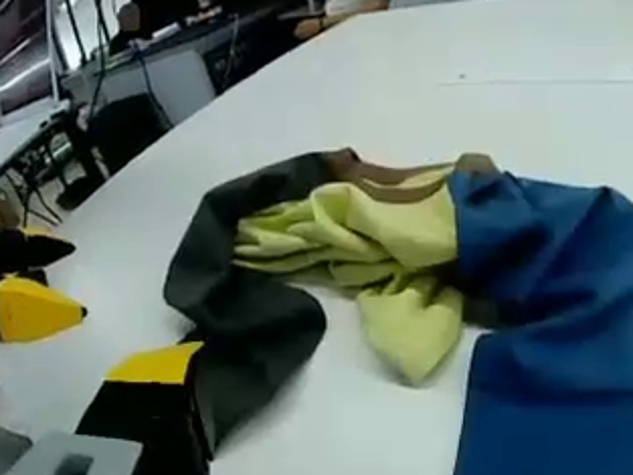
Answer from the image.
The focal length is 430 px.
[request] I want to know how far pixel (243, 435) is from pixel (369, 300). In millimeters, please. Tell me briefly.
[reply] It comes to 107 millimetres.
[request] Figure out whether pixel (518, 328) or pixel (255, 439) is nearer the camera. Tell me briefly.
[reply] pixel (518, 328)
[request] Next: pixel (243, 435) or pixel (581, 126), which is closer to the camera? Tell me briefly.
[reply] Pixel (243, 435), it seems.
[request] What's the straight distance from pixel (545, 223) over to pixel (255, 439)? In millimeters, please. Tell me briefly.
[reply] About 191 millimetres, straight-line.
